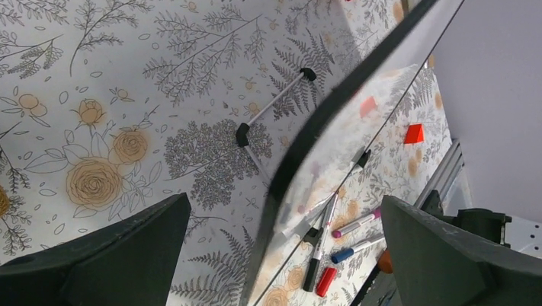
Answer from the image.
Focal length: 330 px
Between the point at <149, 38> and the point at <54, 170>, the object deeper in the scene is the point at <149, 38>.
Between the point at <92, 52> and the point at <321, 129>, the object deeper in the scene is the point at <92, 52>.
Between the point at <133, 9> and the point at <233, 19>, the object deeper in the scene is the point at <233, 19>.
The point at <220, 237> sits 0.33 meters from the camera.
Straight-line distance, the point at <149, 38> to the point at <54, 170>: 0.14 meters.
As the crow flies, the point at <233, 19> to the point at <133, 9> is 0.11 meters.
